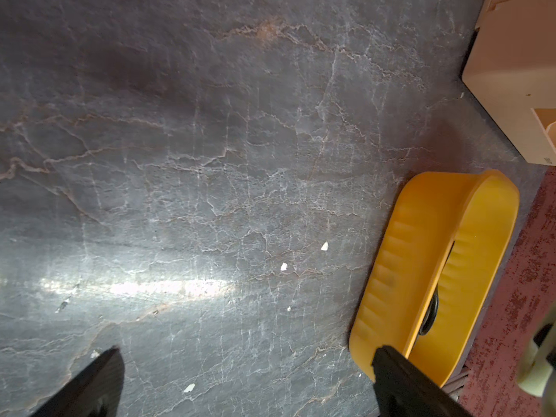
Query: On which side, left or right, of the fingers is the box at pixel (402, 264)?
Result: Pretty sure it's right.
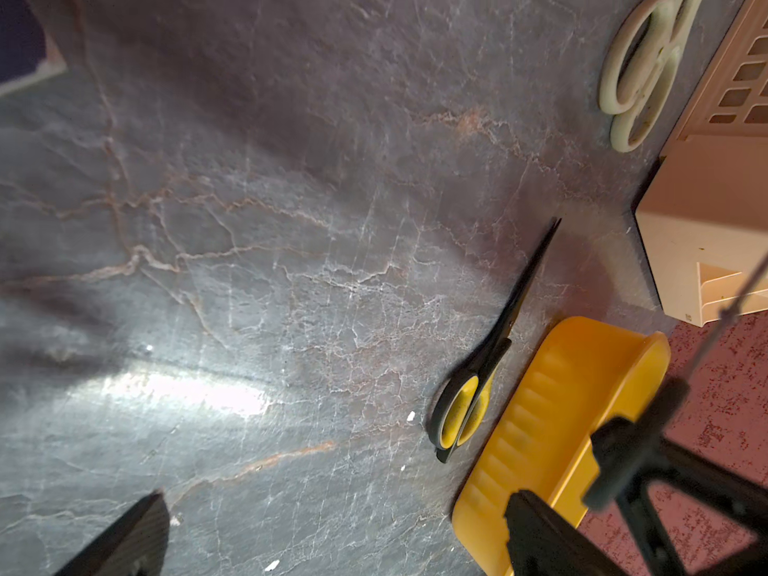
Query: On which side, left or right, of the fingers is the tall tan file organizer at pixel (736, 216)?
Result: Pretty sure it's right.
